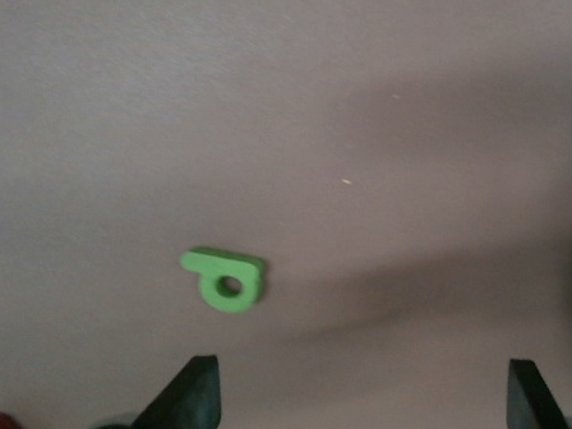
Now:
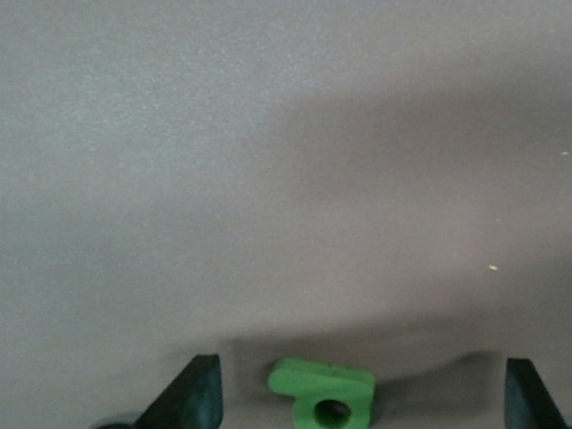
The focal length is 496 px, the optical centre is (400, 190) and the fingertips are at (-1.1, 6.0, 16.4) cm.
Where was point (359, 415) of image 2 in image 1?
[249, 289]
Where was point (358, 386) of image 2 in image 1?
[248, 267]
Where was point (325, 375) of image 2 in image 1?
[224, 258]
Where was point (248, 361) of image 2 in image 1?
[169, 247]
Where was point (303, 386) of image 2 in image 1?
[206, 265]
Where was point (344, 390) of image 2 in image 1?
[237, 269]
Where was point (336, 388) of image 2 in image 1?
[232, 268]
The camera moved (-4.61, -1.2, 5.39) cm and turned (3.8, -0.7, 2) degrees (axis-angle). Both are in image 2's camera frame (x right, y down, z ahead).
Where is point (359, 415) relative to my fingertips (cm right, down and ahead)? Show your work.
Same point in image 1: (249, 289)
Lens distortion: small
Corrected for the turn = (249, 289) rotated by (-3.8, 0.7, -2) degrees = (257, 328)
Shift in x = 257 - 359 = -102 px
Pixels from centre = 257 - 400 = -143 px
Depth = (focal length × move right - pixels from centre × move ahead) / shift = (496 × (-4.61) - (-143) × 5.39) / (-102) = (-2286.56 - (-770.77)) / (-102) = -1515.79 / (-102) = 14.9 cm
Right of the camera = (x - centre x) × depth / focal length = (359 - 400) × 14.9 / 496 = -1.2 cm
Down from the camera = (y - centre y) × depth / focal length = (415 - 190) × 14.9 / 496 = 6.8 cm
From the fingertips = (right, down, depth) - fingertips = (-1.2, 6.8, 14.9) - (-1.1, 6.0, 16.4) = (-0.1, 0.8, -1.5) cm
If I closed now, would that point be between the fingertips? yes
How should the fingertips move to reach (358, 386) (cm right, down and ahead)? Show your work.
Same point in image 1: (248, 267)
Lens distortion: small
Corrected for the turn = (248, 267) rotated by (-3.8, 0.7, -2) degrees = (256, 306)
Shift in x = 256 - 358 = -102 px
Pixels from centre = 256 - 400 = -144 px
Depth = (focal length × move right - pixels from centre × move ahead) / shift = (496 × (-4.61) - (-144) × 5.39) / (-102) = (-2286.56 - (-776.16)) / (-102) = -1510.4 / (-102) = 14.8 cm
Right of the camera = (x - centre x) × depth / focal length = (358 - 400) × 14.8 / 496 = -1.3 cm
Down from the camera = (y - centre y) × depth / focal length = (386 - 190) × 14.8 / 496 = 5.8 cm
From the fingertips = (right, down, depth) - fingertips = (-1.3, 5.8, 14.8) - (-1.1, 6.0, 16.4) = (-0.2, -0.2, -1.6) cm
If I closed now, would that point be between the fingertips? yes
